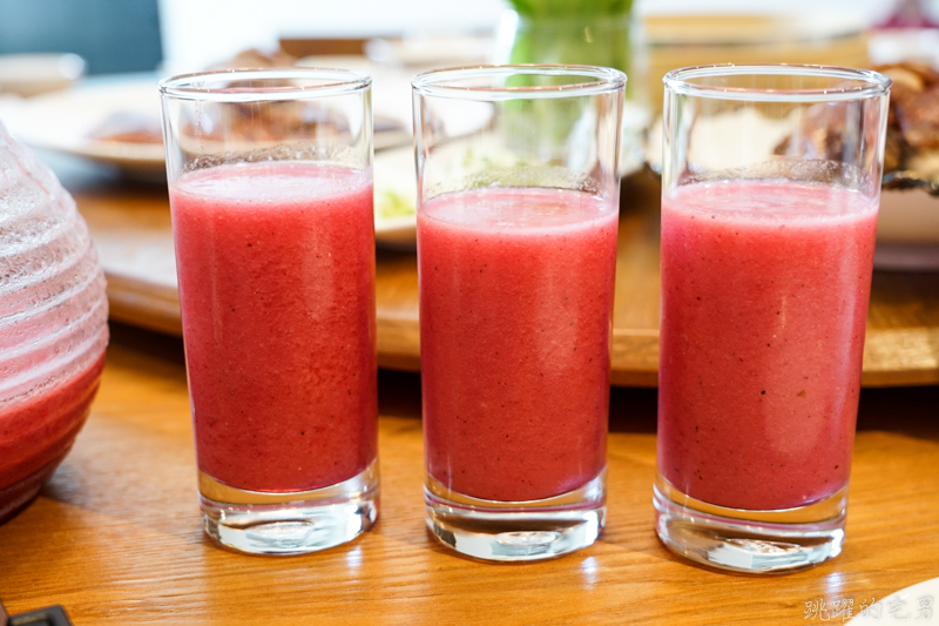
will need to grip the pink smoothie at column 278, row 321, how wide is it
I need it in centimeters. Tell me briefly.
The pink smoothie at column 278, row 321 is approximately 5.2 cm in width.
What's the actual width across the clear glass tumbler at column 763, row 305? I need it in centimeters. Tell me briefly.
The clear glass tumbler at column 763, row 305 is approximately 5.4 cm in width.
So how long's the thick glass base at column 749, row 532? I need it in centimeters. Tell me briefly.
The estimated length of the thick glass base at column 749, row 532 is 5.2 cm.
